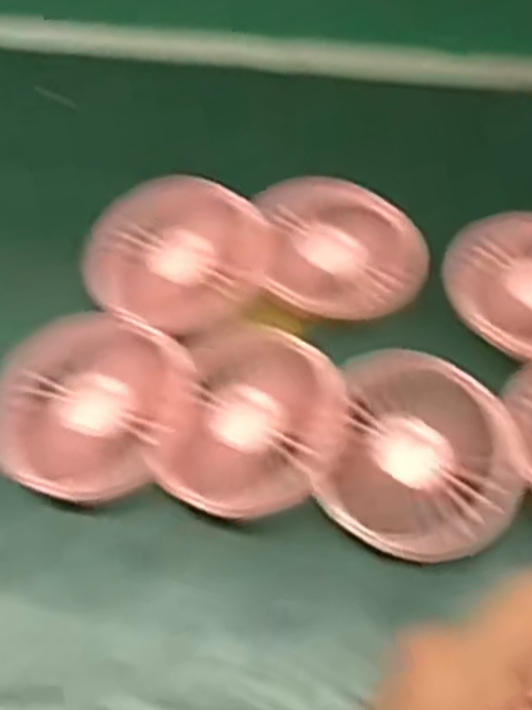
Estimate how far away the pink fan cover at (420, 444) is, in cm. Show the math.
Endpoints: (420, 352), (420, 564)
True size ≈ 9.6 cm
Size in pixels = 564 − 352 = 212 px
Focal length ≈ 860 px
Distance from the camera = focal length × true size ÷ size in pixels = 860 × 9.6 ÷ 212 = 38.9 cm
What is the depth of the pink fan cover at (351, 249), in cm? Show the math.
Endpoints: (270, 251), (429, 252)
True size ≈ 8.6 cm
Size in pixels = √((429 − 270)² + (252 − 251)²) = 159 px
Distance from the camera = focal length × true size ÷ size in pixels = 860 × 8.6 ÷ 159 = 46.5 cm
